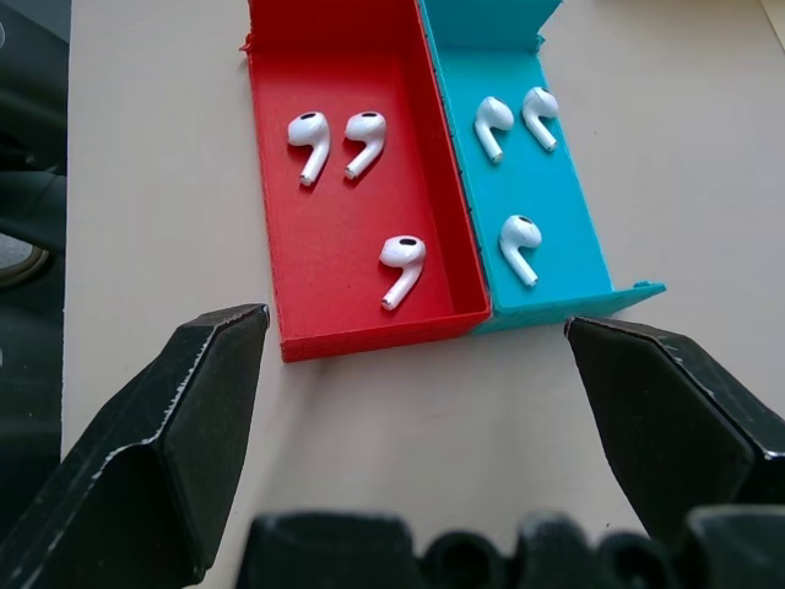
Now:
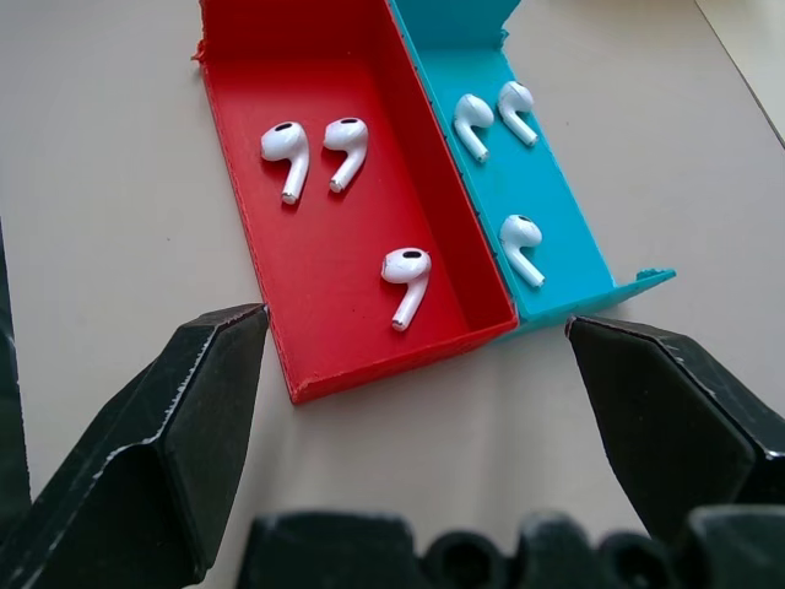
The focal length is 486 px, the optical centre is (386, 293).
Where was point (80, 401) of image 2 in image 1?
[109, 334]
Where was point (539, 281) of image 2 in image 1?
[531, 280]
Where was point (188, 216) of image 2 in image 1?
[218, 189]
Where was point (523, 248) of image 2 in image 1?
[521, 248]
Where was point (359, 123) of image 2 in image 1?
[379, 117]
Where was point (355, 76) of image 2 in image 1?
[386, 73]
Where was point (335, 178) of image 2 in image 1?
[350, 166]
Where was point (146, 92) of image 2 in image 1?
[198, 77]
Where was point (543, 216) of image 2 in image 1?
[551, 219]
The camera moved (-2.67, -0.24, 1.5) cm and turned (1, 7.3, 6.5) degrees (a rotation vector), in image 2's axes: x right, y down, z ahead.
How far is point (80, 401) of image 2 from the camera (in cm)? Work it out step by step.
In image 1: (109, 334)
Lens distortion: small
With the camera's turn undone = (109, 334) rotated by (-1, -7.3, -6.5) degrees = (27, 384)
Shift in x = 27 - 80 = -53 px
Pixels from centre = 27 - 386 = -359 px
Depth = (focal length · move right - pixels from centre · move ahead) / shift = (486 · (-2.67) - (-359) · 1.5) / (-53) = (-1297.62 - (-538.5)) / (-53) = -759.12 / (-53) = 14.3 cm
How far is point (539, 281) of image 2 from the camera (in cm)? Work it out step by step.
In image 1: (531, 280)
Lens distortion: small
With the camera's turn undone = (531, 280) rotated by (-1, -7.3, -6.5) degrees = (464, 276)
Shift in x = 464 - 539 = -75 px
Pixels from centre = 464 - 386 = 78 px
Depth = (focal length · move right - pixels from centre · move ahead) / shift = (486 · (-2.67) - 78 · 1.5) / (-75) = (-1297.62 - 117) / (-75) = -1414.62 / (-75) = 18.9 cm
